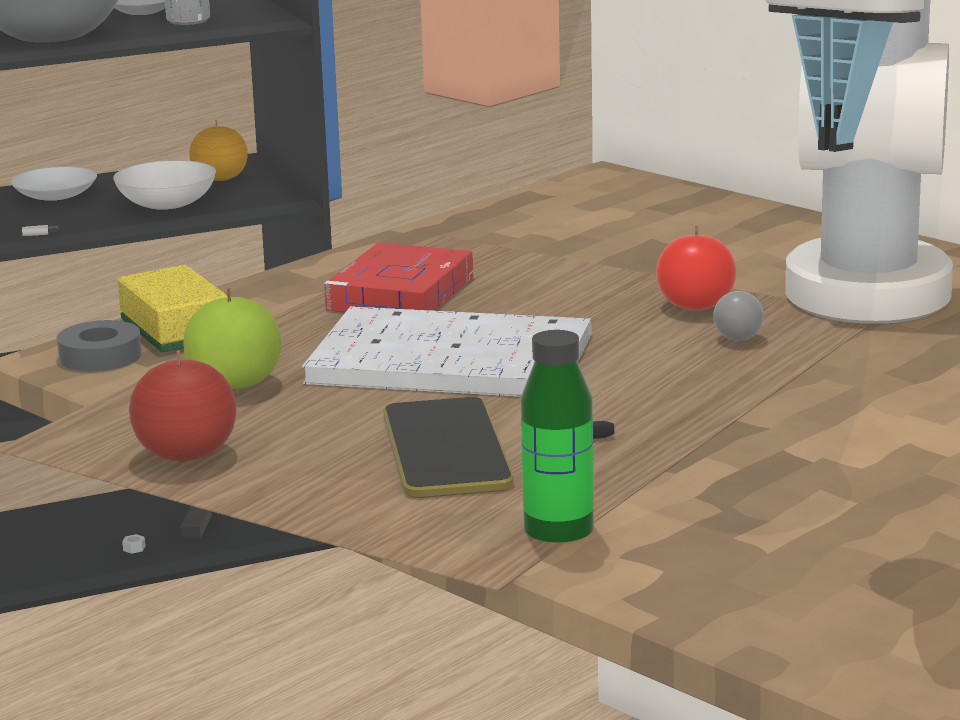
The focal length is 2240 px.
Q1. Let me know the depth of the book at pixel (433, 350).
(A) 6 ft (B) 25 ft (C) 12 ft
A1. A

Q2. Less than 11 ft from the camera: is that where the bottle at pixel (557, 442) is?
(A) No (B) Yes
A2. B

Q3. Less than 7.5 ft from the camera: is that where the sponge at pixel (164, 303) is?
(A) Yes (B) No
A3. A

